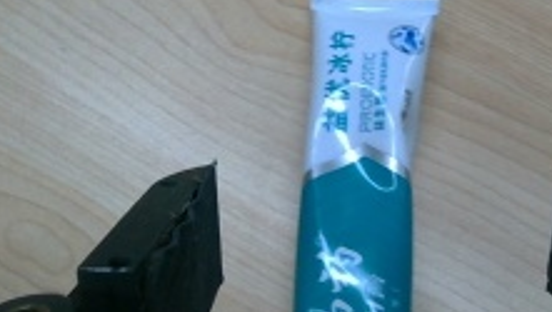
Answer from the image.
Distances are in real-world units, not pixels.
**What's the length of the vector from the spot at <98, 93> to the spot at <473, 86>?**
Best guess: 13.3 cm.

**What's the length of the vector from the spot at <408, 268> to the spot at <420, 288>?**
Best guess: 1.9 cm.

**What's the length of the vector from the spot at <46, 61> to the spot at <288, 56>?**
Best guess: 8.7 cm.

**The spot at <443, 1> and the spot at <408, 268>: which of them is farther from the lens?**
That would be the spot at <443, 1>.

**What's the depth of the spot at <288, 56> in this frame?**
Approximately 20.0 cm.

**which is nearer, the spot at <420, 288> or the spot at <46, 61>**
The nearer one is the spot at <420, 288>.

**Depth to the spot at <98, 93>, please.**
I'd estimate 20.0 cm.

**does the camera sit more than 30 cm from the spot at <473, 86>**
No.

